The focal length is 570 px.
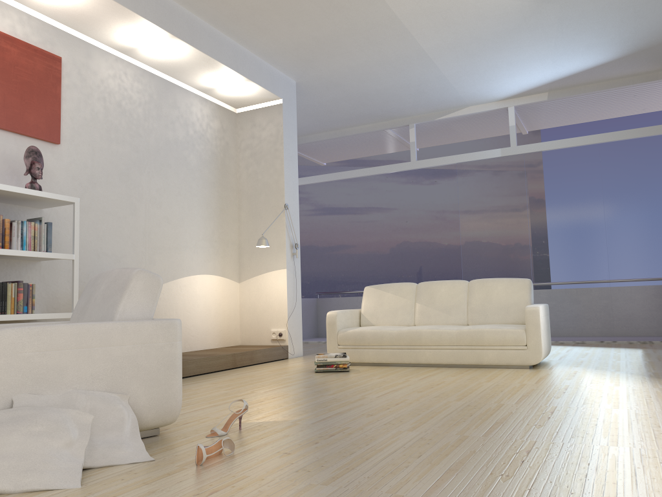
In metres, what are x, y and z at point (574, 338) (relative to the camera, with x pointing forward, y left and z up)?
(7.89, -3.35, -1.24)

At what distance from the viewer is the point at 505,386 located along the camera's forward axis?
4.18 metres

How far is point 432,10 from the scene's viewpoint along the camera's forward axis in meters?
5.85

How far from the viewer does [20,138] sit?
4.75 meters

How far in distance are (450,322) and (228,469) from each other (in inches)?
163

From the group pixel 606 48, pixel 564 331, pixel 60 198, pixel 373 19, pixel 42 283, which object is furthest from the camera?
pixel 564 331

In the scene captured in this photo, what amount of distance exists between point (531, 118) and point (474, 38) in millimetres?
3113

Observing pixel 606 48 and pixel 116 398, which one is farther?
pixel 606 48

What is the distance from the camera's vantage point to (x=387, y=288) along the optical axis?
650cm

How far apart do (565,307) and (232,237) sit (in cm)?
466

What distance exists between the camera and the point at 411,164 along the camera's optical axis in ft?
29.9

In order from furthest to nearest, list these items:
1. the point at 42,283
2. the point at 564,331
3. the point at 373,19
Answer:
the point at 564,331, the point at 373,19, the point at 42,283

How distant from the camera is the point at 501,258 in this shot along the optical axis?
8.41m

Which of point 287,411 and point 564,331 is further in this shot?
point 564,331

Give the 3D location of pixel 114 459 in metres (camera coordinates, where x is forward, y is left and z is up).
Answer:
(2.35, 0.89, -0.86)

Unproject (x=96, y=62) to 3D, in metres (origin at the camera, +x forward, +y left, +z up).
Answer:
(5.52, 2.26, 1.79)

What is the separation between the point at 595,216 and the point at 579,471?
6557mm

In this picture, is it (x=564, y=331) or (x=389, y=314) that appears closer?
(x=389, y=314)

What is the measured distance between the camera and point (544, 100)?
828 cm

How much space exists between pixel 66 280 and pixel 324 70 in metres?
4.04

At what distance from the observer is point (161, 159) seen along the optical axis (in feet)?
20.4

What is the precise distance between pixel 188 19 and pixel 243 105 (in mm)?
1819

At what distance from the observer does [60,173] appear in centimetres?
507
